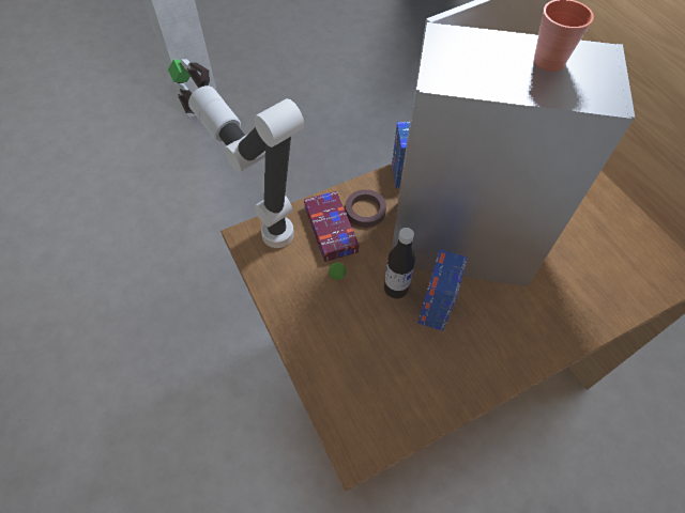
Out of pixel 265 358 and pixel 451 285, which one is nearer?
pixel 451 285

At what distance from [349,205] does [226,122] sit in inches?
15.49

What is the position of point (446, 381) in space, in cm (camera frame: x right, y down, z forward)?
(22.9, 27.3, 114.3)

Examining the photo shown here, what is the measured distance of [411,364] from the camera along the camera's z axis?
1162mm

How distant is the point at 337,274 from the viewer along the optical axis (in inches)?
49.04

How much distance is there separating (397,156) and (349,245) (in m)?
0.28

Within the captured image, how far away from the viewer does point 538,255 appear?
3.798 ft

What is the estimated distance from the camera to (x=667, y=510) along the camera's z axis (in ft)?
5.72

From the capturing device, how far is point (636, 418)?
1.91 metres

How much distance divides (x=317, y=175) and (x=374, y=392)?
1.56 m

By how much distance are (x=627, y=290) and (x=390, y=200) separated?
2.061 ft

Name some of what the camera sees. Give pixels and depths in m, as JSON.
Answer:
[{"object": "bottle", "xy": [400, 265], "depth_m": 1.129}, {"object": "block", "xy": [178, 72], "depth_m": 1.199}, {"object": "cup", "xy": [560, 36], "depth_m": 0.811}]

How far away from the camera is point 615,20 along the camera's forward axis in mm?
1249

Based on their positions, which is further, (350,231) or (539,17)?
(350,231)

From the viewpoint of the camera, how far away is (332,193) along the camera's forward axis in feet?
4.50

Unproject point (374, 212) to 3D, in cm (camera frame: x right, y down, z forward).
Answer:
(8.4, -11.8, 139.0)

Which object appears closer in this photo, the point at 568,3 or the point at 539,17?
the point at 568,3

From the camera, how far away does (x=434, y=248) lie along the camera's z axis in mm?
1206
